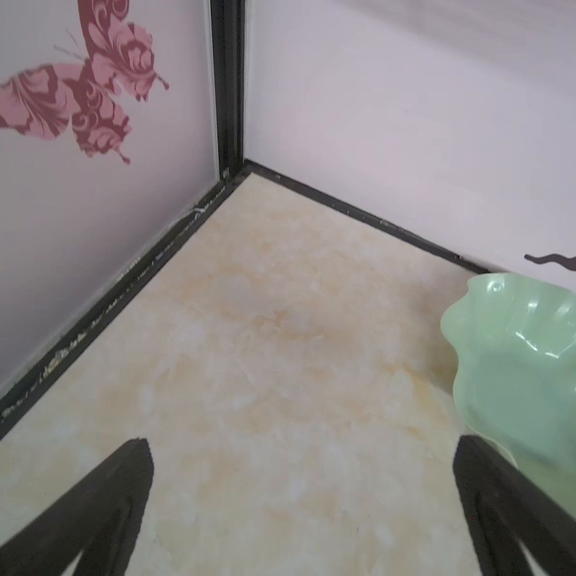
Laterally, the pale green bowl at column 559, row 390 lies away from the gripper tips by 295 millimetres right.
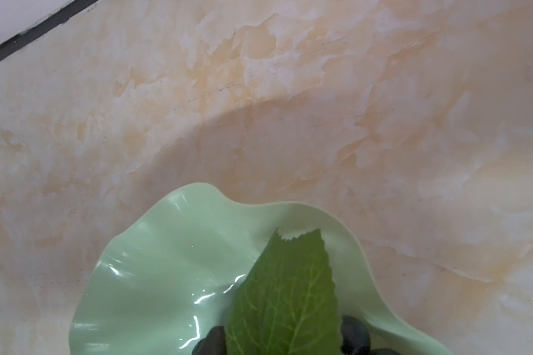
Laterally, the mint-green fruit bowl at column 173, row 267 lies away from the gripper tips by 61 millimetres left.
